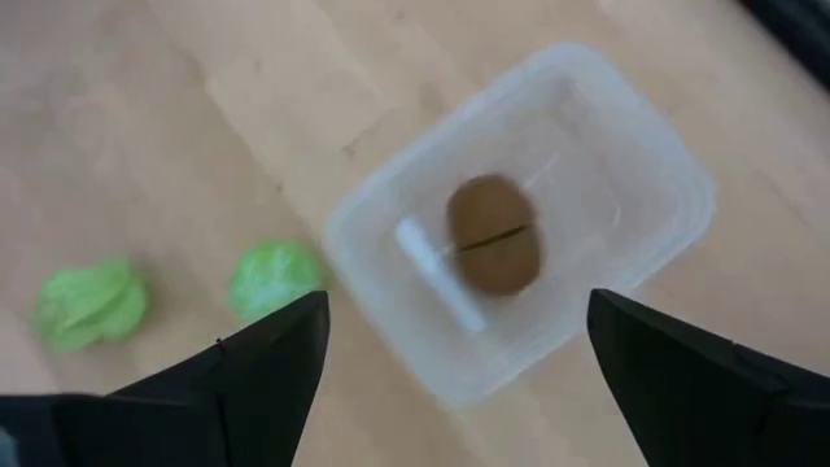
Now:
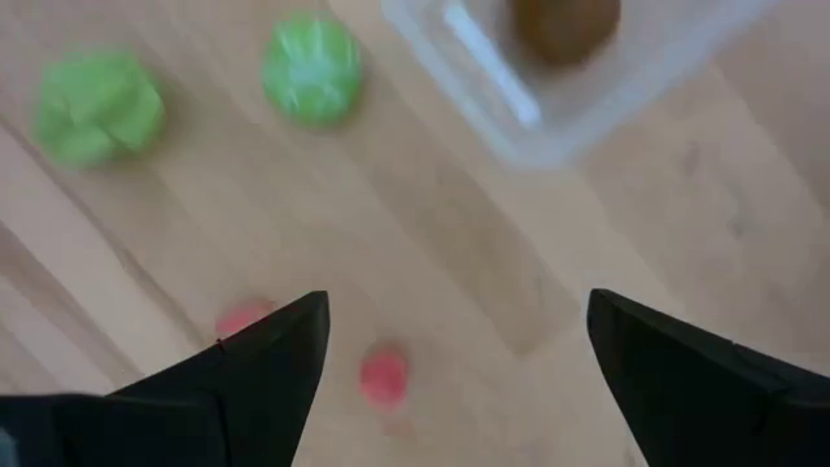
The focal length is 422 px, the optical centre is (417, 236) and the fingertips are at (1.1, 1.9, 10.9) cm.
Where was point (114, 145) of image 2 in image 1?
[98, 337]
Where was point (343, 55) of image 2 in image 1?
[302, 278]
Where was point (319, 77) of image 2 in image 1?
[274, 299]
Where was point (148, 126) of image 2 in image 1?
[129, 322]
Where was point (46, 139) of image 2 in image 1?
[42, 328]
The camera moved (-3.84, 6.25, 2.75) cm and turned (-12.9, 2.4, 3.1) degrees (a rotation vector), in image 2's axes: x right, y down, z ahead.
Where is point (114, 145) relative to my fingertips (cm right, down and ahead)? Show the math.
In image 1: (98, 337)
Lens distortion: small
With the camera's turn undone = (98, 337) rotated by (12.9, -2.4, -3.1) degrees = (84, 259)
Disparity in y = 259 - 145 = 114 px
Pixels from centre = 259 - 236 = 23 px
Depth = (focal length * move down - pixels from centre * move ahead) / disparity = (422 * 6.25 - 23 * 2.75) / 114 = (2637.5 - 63.25) / 114 = 2574.25 / 114 = 22.6 cm
Right of the camera ~ -16.5 cm
Down from the camera ~ -4.9 cm
Offset = (right, down, depth) - fingertips = (-16.5, -4.9, 22.6) - (1.1, 1.9, 10.9) = (-17.6, -6.8, 11.7) cm
Would closing now pinch that exact spot? no
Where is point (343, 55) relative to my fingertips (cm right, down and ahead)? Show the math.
In image 1: (302, 278)
Lens distortion: small
With the camera's turn undone = (302, 278) rotated by (12.9, -2.4, -3.1) degrees = (282, 189)
Disparity in y = 189 - 55 = 134 px
Pixels from centre = 189 - 236 = -47 px
Depth = (focal length * move down - pixels from centre * move ahead) / disparity = (422 * 6.25 - (-47) * 2.75) / 134 = (2637.5 - (-129.25)) / 134 = 2766.75 / 134 = 20.6 cm
Right of the camera = (x - centre x) * depth / focal length = (343 - 417) * 20.6 / 422 = -3.6 cm
Down from the camera = (y - centre y) * depth / focal length = (55 - 236) * 20.6 / 422 = -8.8 cm
Offset = (right, down, depth) - fingertips = (-3.6, -8.8, 20.6) - (1.1, 1.9, 10.9) = (-4.7, -10.7, 9.7) cm
Would closing now pinch that exact spot? no
